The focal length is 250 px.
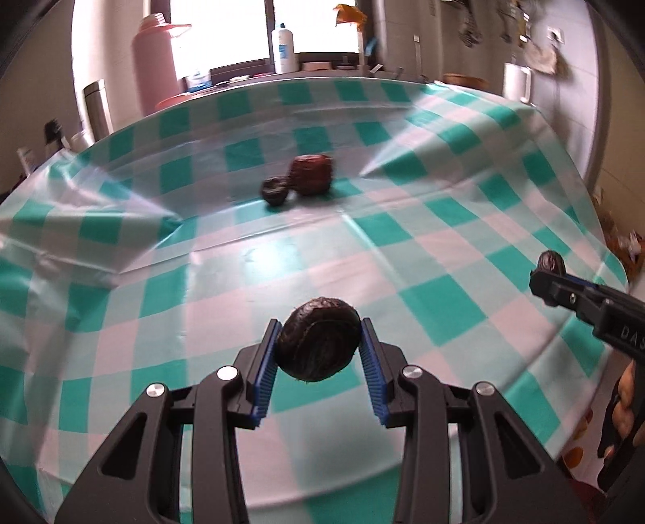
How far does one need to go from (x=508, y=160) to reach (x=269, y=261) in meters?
0.39

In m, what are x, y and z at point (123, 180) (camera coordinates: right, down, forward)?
(-0.331, -0.142, 0.300)

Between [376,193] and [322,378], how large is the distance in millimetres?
272

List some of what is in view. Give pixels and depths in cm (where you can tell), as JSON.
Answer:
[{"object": "small dark fruit", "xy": [275, 190], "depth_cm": 30.7}, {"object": "white bottle", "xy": [284, 48]}, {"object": "pink flask", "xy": [154, 65]}, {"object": "dark round fruit", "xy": [317, 339], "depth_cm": 10.2}, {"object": "larger reddish-brown fruit", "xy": [311, 174], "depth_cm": 30.4}, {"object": "counter", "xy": [444, 290], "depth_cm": 18.8}]

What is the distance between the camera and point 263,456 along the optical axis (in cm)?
10.6

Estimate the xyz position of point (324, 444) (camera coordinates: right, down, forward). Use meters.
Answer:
(0.002, 0.099, 0.112)

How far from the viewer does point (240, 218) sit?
299 millimetres

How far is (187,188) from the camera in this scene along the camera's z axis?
32.3 centimetres

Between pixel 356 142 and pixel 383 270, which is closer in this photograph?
pixel 383 270

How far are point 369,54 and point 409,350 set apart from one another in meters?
1.33

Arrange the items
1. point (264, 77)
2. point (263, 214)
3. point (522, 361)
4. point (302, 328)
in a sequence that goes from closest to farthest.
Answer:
point (302, 328) < point (522, 361) < point (263, 214) < point (264, 77)

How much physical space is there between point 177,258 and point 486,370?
308 mm

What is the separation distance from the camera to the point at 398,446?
106 millimetres

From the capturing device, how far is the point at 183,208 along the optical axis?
317mm

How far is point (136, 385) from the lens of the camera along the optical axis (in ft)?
0.44

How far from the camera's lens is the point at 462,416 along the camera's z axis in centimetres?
6.2

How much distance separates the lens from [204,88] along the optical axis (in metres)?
0.76

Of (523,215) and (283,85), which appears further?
(283,85)
